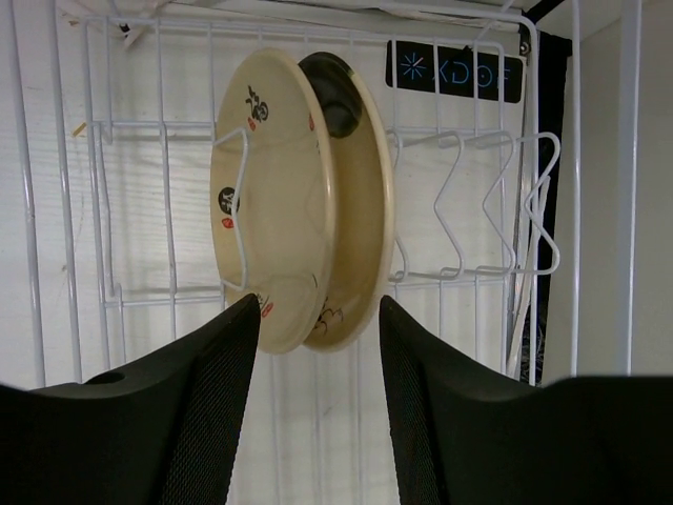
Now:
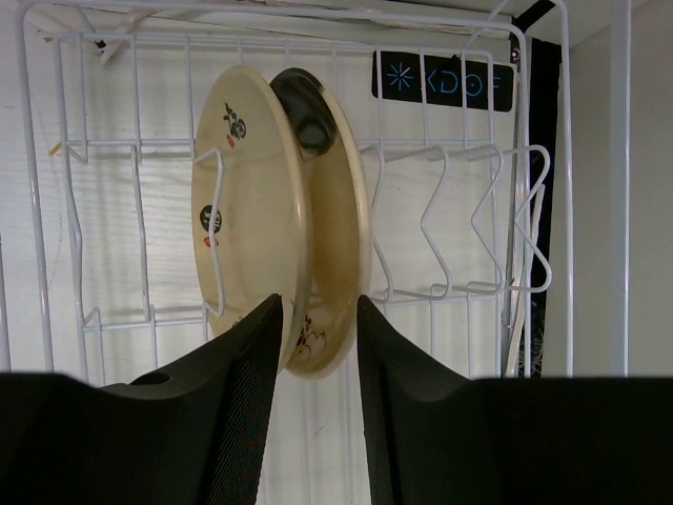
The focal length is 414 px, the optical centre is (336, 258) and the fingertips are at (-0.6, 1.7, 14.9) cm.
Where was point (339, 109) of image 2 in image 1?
[367, 91]
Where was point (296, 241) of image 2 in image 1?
[317, 222]
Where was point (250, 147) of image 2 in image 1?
[271, 130]
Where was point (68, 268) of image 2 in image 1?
[90, 247]
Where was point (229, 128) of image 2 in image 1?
[251, 111]
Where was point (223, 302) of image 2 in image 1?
[246, 278]
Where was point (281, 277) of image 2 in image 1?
[302, 257]
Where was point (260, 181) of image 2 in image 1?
[279, 164]
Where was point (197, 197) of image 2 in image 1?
[216, 179]
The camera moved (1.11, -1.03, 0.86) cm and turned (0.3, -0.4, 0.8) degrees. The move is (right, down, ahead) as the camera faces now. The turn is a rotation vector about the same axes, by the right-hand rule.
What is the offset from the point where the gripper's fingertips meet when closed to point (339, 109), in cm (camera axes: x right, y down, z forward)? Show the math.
In image 1: (367, 91)
Lens distortion: small
With the camera's turn undone = (367, 91) rotated by (-0.3, 0.4, -0.8) degrees = (368, 93)
Disparity in x = 368 - 339 = 29 px
Pixels from centre = 368 - 336 = 32 px
Depth = (focal length * move right - pixels from centre * move ahead) / disparity = (414 * 1.11 - 32 * 0.86) / 29 = (459.54 - 27.52) / 29 = 432.02 / 29 = 14.9 cm
Right of the camera = (x - centre x) * depth / focal length = (339 - 336) * 14.9 / 414 = 0.1 cm
Down from the camera = (y - centre y) * depth / focal length = (109 - 258) * 14.9 / 414 = -5.4 cm
From the fingertips = (right, down, depth) - fingertips = (0.1, -5.4, 14.9) - (-0.6, 1.7, 14.9) = (0.7, -7.1, 0.0) cm
Between the fingers? no
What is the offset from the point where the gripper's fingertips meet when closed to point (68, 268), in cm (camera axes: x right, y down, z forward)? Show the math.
In image 1: (90, 247)
Lens distortion: small
With the camera's turn undone = (90, 247) rotated by (-0.3, 0.4, -0.8) degrees = (94, 253)
Disparity in x = 94 - 68 = 26 px
Pixels from centre = 94 - 336 = -242 px
Depth = (focal length * move right - pixels from centre * move ahead) / disparity = (414 * 1.11 - (-242) * 0.86) / 26 = (459.54 - (-208.12)) / 26 = 667.66 / 26 = 25.7 cm
Right of the camera ≈ -16.9 cm
Down from the camera ≈ 0.6 cm
From the fingertips = (right, down, depth) - fingertips = (-16.9, 0.6, 25.7) - (-0.6, 1.7, 14.9) = (-16.3, -1.1, 10.8) cm
Between the fingers? no
